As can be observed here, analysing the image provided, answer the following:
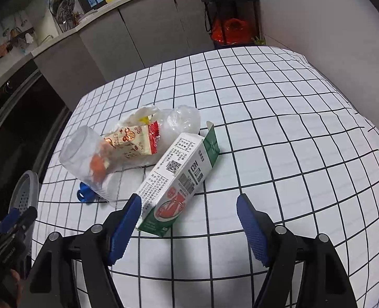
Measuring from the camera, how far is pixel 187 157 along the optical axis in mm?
143

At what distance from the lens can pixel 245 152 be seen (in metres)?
0.187

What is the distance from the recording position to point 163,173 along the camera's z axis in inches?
5.55

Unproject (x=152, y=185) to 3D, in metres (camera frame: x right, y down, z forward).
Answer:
(-0.032, 0.028, 0.137)

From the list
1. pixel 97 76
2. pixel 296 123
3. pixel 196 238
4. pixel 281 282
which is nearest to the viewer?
pixel 281 282

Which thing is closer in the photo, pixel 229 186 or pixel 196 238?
pixel 196 238

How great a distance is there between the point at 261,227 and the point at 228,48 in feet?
1.440

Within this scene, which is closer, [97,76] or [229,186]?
[229,186]

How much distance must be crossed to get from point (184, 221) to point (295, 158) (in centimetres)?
14.9

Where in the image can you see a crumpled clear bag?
(184, 118)

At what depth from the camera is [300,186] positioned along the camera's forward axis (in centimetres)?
14.4

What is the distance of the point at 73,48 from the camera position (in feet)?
2.245

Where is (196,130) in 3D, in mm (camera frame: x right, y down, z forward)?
(7, -26, 173)

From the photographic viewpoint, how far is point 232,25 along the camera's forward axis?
1.806ft

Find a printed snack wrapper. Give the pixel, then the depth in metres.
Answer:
[130, 143], 0.167 metres

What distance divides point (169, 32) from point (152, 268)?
1.170m

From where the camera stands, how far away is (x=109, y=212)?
18.5cm

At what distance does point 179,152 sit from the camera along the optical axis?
0.148 metres

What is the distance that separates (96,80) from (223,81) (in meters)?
1.091
